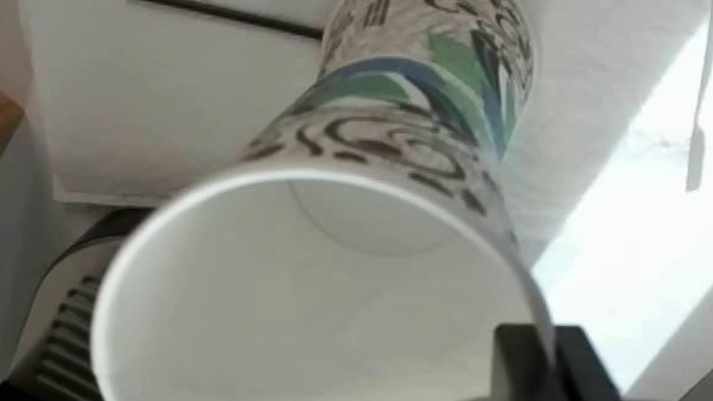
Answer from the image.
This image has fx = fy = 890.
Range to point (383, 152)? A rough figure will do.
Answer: 17 centimeters
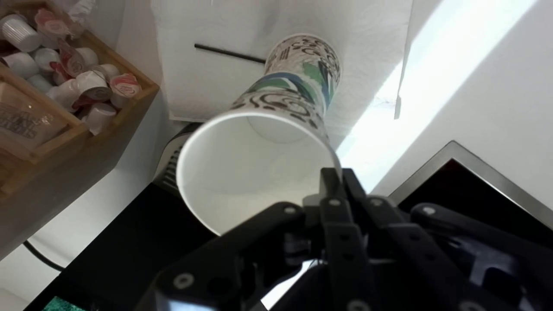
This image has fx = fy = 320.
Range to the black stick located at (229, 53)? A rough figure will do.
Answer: 37 centimeters
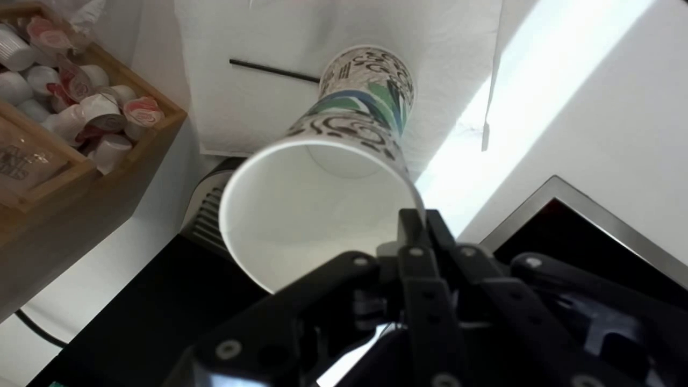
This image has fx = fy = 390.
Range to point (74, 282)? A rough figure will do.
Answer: 58 centimeters
